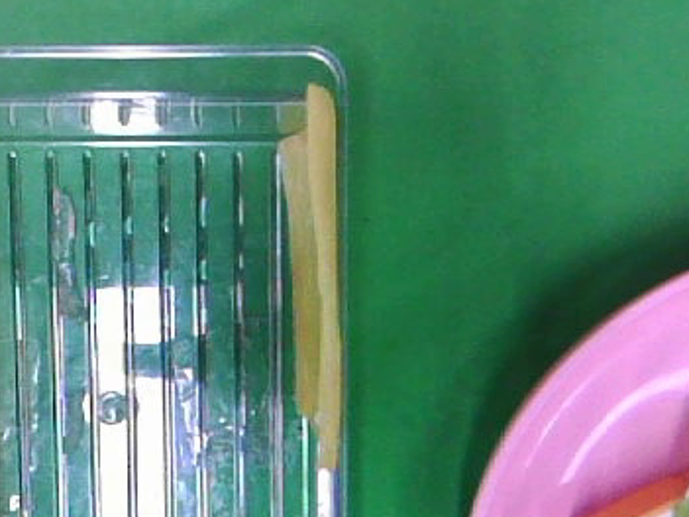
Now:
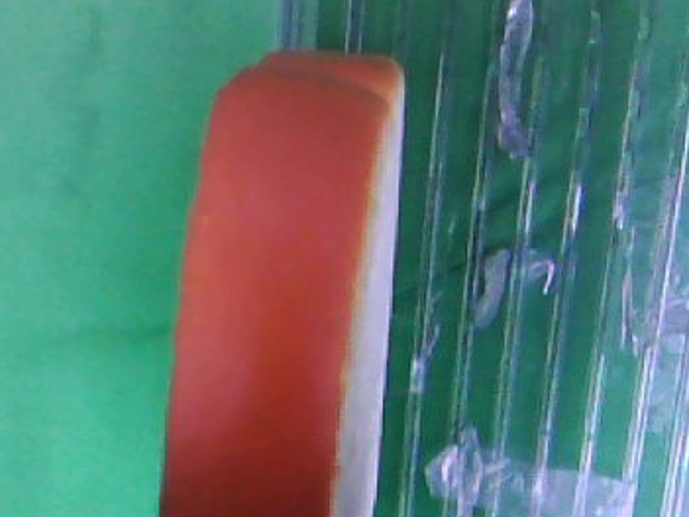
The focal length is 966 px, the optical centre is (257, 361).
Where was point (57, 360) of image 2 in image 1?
out of view
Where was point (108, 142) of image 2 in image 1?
out of view
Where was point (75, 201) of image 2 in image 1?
out of view
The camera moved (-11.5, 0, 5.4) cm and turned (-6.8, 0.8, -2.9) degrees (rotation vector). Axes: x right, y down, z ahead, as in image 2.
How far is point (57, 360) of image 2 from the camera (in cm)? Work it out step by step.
Same point in image 1: out of view, so can't triangulate
Depth by eye ≈ 24.3 cm
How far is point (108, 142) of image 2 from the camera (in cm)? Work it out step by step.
Same point in image 1: out of view, so can't triangulate
Depth by eye ≈ 23.1 cm
